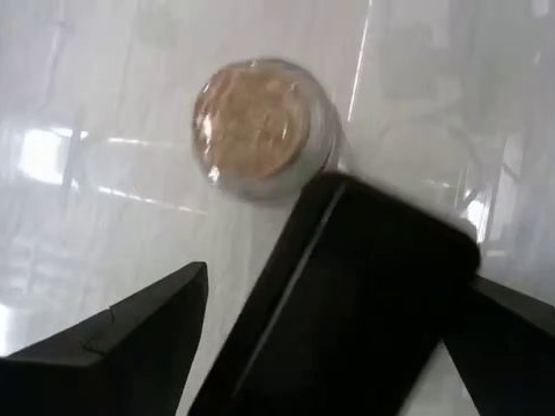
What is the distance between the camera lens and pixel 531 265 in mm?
123

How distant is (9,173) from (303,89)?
17.8cm

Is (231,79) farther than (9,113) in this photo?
No

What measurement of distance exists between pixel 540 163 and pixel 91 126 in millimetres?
189

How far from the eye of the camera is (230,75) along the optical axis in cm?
9.1

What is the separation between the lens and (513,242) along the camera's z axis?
0.12 meters

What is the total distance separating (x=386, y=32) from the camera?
144mm

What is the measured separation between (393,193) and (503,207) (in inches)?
1.46

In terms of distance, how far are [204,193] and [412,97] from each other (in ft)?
0.30

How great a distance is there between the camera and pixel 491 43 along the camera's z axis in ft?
0.43

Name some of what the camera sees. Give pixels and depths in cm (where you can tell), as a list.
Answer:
- black spice box (340, 305)
- tan-topped jar (261, 130): 8.9 cm

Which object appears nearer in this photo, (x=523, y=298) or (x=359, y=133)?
(x=523, y=298)

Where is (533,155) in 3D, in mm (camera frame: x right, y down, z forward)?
(88, -18, 125)

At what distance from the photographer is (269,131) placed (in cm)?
8.8

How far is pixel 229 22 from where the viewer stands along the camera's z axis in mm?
165

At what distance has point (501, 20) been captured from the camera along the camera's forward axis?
0.13 m

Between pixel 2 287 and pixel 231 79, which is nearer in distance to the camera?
pixel 231 79

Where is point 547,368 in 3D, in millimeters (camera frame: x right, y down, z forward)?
(47, 28, 63)
